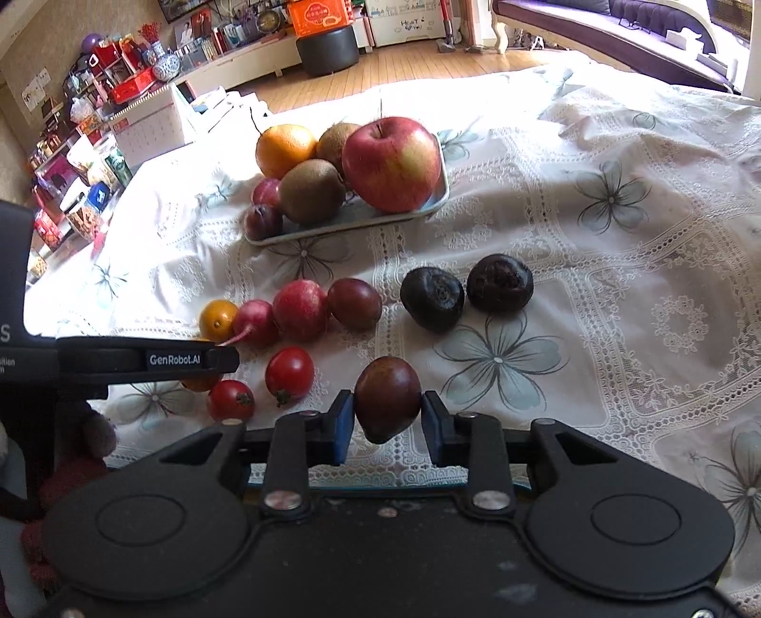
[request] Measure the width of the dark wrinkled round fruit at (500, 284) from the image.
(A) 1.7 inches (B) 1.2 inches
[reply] (A)
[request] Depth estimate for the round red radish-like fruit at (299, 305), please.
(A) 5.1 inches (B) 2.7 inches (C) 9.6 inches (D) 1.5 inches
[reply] (C)
